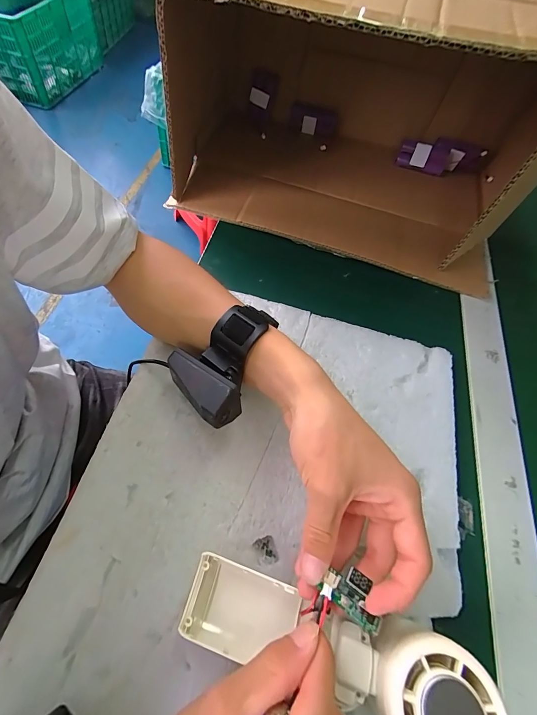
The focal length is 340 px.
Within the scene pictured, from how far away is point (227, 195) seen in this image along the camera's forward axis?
424 millimetres

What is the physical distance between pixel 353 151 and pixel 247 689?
582 mm

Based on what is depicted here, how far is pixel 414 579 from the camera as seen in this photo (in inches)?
8.15

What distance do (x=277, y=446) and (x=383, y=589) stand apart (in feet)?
0.370

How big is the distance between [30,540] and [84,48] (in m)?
2.509

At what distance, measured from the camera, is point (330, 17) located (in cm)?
21.7

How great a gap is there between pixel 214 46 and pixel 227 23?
58 millimetres

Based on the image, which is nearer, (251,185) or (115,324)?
(251,185)

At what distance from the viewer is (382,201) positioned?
1.485ft

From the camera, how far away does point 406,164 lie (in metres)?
0.485

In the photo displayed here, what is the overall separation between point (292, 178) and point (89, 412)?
0.444 metres

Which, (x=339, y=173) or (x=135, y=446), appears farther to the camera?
(x=339, y=173)

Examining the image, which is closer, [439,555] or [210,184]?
[439,555]

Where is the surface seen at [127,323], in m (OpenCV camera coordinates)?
(-0.509, -0.128, 1.133)

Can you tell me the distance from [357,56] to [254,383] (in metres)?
0.497

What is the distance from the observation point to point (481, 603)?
0.277m

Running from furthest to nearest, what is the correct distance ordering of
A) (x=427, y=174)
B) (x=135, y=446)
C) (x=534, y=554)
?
(x=427, y=174), (x=534, y=554), (x=135, y=446)

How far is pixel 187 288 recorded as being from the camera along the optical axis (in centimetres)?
27.5

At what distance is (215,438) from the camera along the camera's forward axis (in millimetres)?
281

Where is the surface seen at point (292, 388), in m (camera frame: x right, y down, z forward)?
(0.014, 0.019, 0.236)

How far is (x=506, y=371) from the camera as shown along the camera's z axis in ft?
1.203

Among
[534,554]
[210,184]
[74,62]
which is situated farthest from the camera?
[74,62]

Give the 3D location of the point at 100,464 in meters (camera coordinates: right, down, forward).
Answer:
(-0.131, 0.080, 0.256)
